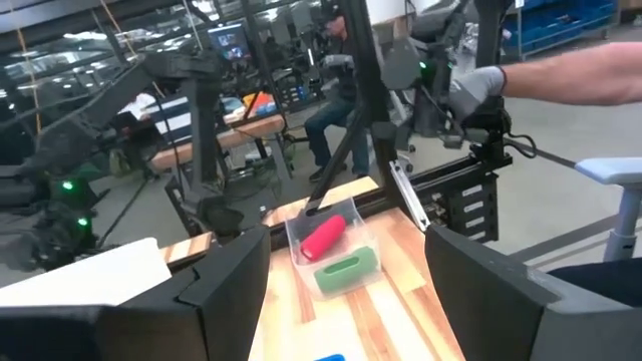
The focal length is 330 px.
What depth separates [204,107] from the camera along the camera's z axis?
0.598 m

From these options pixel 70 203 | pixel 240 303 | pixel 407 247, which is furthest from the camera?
pixel 407 247

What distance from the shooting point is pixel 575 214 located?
1745 millimetres

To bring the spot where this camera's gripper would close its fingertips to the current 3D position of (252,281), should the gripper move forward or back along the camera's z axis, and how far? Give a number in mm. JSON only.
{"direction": "back", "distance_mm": 24}

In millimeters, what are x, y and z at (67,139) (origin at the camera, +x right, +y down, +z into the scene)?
(-368, -63, 462)

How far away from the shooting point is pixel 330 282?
511 millimetres

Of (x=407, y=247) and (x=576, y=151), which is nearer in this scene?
(x=407, y=247)

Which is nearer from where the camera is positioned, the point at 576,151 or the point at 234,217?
the point at 234,217

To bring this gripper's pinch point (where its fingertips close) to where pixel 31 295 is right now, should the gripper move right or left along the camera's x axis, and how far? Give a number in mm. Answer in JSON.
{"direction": "left", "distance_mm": 377}

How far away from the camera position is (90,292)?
39.8cm

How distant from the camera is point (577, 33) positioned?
4.324 m

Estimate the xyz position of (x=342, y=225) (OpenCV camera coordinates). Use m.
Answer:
(0.039, 0.083, 0.653)

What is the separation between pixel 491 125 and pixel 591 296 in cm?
73.6

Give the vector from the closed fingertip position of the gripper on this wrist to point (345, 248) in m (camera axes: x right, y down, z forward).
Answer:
(0.033, 0.105, 0.515)

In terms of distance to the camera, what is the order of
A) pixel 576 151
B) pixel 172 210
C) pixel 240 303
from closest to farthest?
pixel 240 303 < pixel 576 151 < pixel 172 210

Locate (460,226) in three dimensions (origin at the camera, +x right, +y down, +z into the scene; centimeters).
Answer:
(32.4, 10.0, 76.2)

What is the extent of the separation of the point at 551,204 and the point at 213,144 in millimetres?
1992

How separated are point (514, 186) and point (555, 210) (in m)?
0.340

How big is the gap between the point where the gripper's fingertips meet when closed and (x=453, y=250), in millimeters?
33

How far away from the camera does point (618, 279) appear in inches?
23.83

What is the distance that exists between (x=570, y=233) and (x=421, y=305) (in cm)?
162.0

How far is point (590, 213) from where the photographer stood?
1.723 metres

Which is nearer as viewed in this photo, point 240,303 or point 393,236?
point 240,303

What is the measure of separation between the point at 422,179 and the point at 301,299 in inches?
15.84

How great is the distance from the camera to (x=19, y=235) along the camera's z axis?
1.420 ft

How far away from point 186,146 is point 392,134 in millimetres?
1488

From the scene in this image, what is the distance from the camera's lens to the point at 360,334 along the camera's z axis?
0.449 meters
